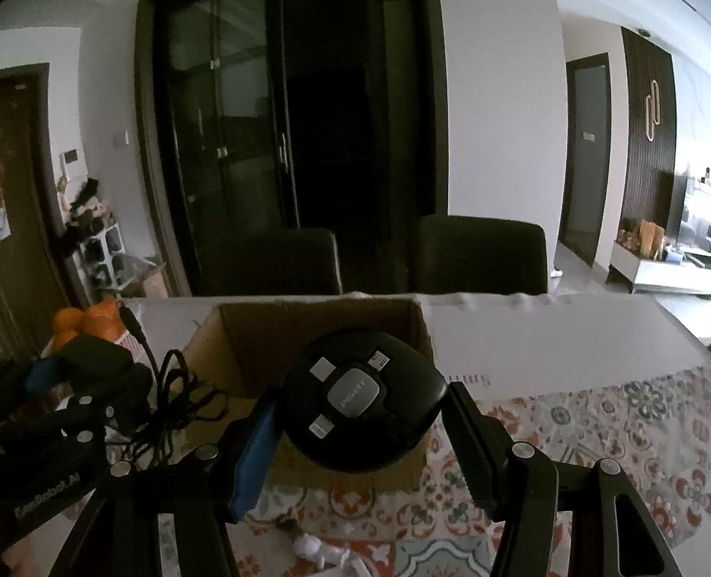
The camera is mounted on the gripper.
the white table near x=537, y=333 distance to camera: 1.6 ft.
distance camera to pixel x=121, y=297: 4.9 ft.
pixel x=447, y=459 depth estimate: 1.0 ft.
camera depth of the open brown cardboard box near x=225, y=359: 1.2 ft.
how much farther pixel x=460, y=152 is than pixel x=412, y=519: 3.2 ft.
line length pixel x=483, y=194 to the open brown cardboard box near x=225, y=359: 4.3 ft.
